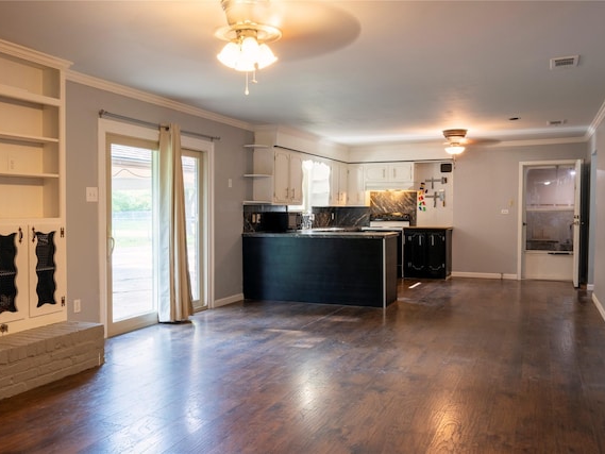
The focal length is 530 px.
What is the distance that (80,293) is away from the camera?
4686 mm

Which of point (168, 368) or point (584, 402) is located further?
point (168, 368)

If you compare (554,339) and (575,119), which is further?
(575,119)

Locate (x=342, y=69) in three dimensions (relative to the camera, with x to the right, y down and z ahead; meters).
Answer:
(0.34, -1.33, 4.50)

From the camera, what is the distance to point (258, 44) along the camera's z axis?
3224 mm

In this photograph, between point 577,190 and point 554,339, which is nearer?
point 554,339

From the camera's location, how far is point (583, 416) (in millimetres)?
3167

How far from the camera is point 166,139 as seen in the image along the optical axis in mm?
5666

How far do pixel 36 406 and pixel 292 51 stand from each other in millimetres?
2988

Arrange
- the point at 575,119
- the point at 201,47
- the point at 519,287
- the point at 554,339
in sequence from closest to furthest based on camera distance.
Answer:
1. the point at 201,47
2. the point at 554,339
3. the point at 575,119
4. the point at 519,287

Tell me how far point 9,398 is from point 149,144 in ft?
9.69

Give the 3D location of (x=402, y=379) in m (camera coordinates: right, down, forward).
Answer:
(0.72, 1.10, 3.85)

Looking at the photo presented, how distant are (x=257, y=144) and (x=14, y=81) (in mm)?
3799

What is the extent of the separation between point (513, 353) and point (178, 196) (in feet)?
11.9

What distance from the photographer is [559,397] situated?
3.49 metres

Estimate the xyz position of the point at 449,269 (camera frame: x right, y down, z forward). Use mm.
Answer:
(2669, 774, 9707)

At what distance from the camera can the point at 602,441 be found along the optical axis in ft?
9.26

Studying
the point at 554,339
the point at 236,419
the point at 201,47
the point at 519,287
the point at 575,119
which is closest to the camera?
the point at 236,419

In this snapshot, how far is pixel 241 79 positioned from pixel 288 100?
0.99 m

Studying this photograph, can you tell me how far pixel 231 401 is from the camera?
133 inches

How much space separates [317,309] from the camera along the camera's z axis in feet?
21.3

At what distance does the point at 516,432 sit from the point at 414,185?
7.43 meters

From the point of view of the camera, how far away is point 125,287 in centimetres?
535
